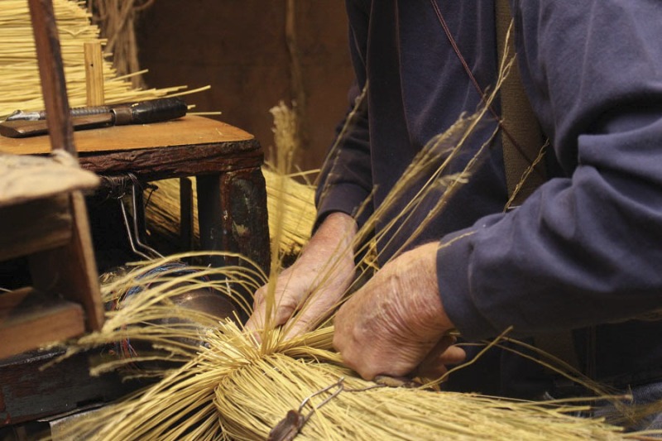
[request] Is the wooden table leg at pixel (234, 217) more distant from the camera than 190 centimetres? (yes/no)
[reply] no
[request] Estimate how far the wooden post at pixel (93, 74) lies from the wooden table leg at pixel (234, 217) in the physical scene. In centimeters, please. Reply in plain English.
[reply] The segment joining the wooden table leg at pixel (234, 217) and the wooden post at pixel (93, 74) has a length of 34.4 centimetres.
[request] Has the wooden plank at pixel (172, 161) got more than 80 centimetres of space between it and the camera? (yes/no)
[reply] yes
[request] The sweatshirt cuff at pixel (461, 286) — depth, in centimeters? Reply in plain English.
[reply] Relative to the camera, the sweatshirt cuff at pixel (461, 286) sits at a depth of 91.4 centimetres.
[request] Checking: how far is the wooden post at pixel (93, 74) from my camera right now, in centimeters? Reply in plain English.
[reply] The estimated depth of the wooden post at pixel (93, 74) from the camera is 151.4 centimetres.
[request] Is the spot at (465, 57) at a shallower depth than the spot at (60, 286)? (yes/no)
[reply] no
